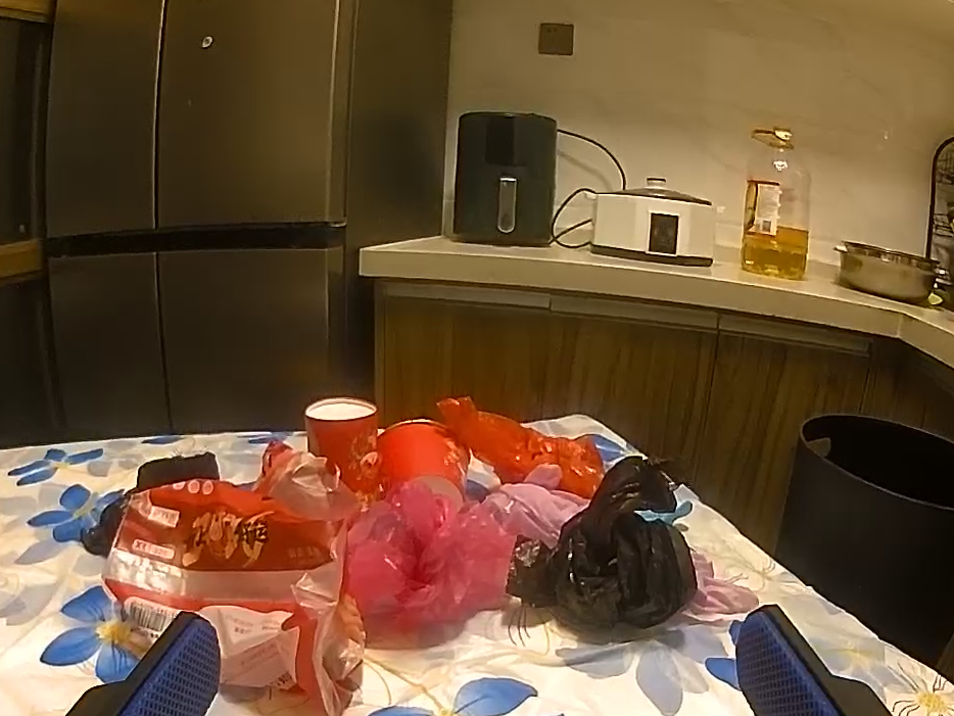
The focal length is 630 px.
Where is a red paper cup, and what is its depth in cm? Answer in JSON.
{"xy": [338, 424], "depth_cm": 43.2}
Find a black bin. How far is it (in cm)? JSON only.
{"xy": [895, 516], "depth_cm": 39.9}
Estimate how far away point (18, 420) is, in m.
1.196
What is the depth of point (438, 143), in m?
1.426
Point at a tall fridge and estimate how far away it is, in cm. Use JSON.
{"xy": [248, 87], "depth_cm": 87.8}
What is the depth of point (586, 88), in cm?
137.5
